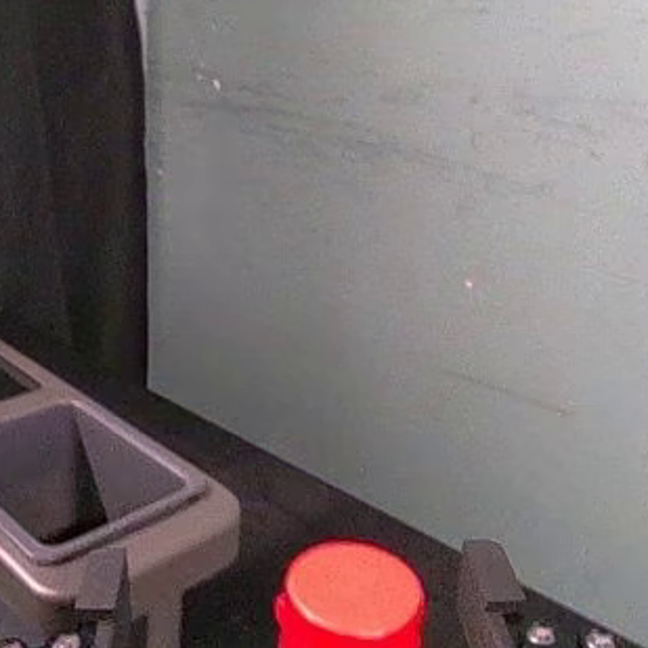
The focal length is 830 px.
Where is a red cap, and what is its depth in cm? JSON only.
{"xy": [353, 602], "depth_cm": 16.3}
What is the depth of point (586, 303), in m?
0.68
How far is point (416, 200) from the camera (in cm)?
76.4
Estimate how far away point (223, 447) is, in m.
0.53
